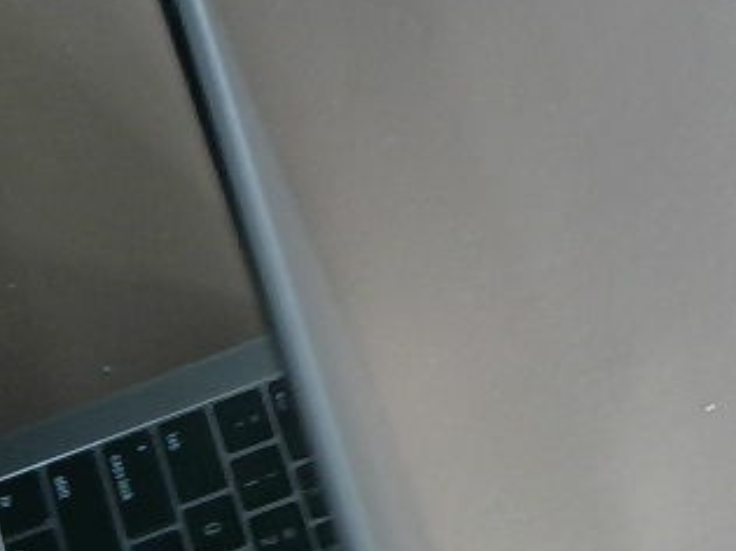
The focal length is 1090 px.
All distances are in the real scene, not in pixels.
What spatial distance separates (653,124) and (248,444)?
0.550 feet

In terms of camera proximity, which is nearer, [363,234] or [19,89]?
[363,234]

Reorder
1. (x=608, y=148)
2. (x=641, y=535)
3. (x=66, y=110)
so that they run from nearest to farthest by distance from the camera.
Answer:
(x=641, y=535)
(x=608, y=148)
(x=66, y=110)

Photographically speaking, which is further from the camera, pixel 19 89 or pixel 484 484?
pixel 19 89

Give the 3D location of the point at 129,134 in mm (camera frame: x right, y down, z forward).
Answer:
(-82, -48, 385)

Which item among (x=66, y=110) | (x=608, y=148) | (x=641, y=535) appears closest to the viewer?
(x=641, y=535)

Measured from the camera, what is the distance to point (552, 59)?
372 millimetres

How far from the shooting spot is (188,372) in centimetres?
35.3

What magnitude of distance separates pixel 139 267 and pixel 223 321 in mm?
35

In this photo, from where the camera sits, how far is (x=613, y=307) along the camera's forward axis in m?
0.344

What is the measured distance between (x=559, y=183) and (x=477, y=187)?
0.027 metres

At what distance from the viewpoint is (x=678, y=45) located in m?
0.368

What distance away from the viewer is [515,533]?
1.072ft

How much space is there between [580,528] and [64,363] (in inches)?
6.96

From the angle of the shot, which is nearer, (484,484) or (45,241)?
(484,484)

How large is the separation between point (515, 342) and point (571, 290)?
0.97 inches

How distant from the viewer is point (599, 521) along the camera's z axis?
324mm

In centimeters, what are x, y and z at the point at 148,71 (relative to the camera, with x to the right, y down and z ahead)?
(-7.6, -7.1, 39.1)

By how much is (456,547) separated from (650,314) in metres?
0.096

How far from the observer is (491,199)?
14.18 inches

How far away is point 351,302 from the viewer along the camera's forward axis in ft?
1.169

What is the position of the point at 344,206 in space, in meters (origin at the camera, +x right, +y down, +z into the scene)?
(-0.008, -0.023, 0.367)

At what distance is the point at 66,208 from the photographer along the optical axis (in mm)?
380
